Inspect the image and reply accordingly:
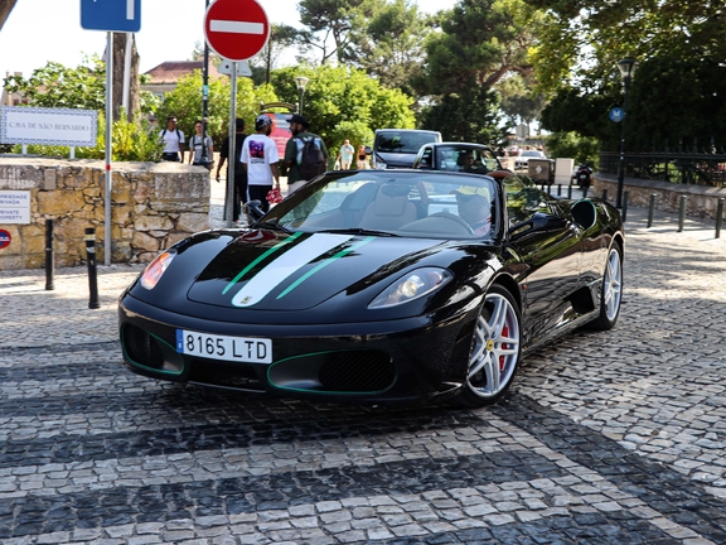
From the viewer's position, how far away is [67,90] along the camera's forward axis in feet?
78.9

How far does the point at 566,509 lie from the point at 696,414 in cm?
174

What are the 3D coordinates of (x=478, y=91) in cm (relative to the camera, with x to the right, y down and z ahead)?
(692, -1085, 5618)

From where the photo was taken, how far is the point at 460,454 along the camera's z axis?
404 cm

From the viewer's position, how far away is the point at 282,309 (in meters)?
4.17

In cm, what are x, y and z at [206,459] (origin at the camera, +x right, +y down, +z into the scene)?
(-66, 78, 391)

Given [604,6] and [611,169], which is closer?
[604,6]

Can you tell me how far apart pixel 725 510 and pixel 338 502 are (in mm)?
1432

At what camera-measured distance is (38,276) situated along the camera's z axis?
948 cm

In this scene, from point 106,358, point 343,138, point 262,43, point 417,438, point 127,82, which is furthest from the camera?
point 343,138

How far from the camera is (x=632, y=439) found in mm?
4351

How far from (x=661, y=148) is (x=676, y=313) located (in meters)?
21.4

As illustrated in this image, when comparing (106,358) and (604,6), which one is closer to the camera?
(106,358)

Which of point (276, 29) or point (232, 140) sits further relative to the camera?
point (276, 29)

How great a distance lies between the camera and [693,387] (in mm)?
5427

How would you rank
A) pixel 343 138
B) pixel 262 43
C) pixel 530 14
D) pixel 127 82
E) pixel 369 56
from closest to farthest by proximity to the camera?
pixel 262 43, pixel 127 82, pixel 530 14, pixel 343 138, pixel 369 56

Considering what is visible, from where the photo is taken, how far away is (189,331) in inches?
166

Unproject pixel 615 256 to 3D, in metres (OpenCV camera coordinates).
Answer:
(2.00, -0.12, 7.43)

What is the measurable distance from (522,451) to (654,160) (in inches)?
977

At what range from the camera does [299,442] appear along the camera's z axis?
13.7 feet

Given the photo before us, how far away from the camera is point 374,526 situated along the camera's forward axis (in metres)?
3.21

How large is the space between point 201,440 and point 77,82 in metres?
21.9

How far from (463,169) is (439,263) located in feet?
38.3
